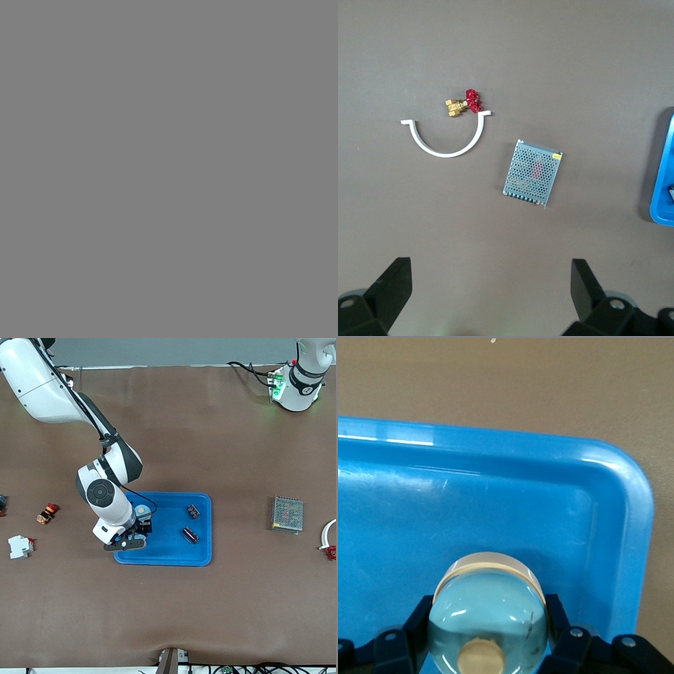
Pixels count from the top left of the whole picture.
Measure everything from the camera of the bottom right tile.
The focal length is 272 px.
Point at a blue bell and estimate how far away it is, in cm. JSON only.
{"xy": [487, 619], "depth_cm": 11.6}
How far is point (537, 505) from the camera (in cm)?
17.1
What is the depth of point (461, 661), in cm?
11.0
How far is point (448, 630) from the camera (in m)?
0.117
